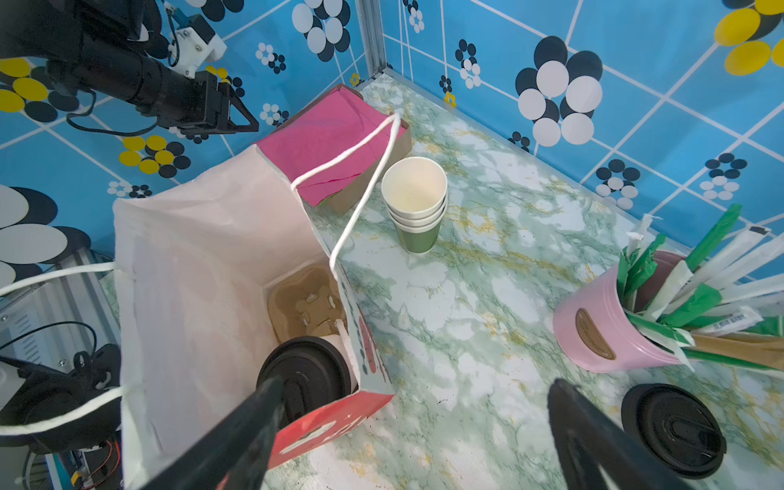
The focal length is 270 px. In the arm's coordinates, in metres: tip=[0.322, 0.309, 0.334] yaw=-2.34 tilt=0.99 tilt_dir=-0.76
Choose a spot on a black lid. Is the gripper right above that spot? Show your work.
Black lid: at (665, 417)
Spot straight below the gripper: (411, 407)
Offset right in the picture ≈ 0.296 m
Offset up in the picture ≈ -0.008 m
Picture right, in the arm's axes = (cos(yaw), sin(yaw)) = (cos(-2.34), sin(-2.34)) = (-0.696, -0.718)
Picture up, in the arm's axes = (-sin(yaw), cos(yaw)) = (0.718, -0.696)
Move = offset right · picture right + offset up · picture up = 0.296 · (-0.696, -0.718) + (-0.008) · (0.718, -0.696) = (-0.212, -0.207) m
Goal = tip + move = (0.322, 0.309) + (-0.212, -0.207) = (0.110, 0.102) m
Distance to move = √((-0.212)² + (-0.207)²) = 0.296 m
Lined up (within 0.02 m)? 0.296 ≥ 0.02, so no
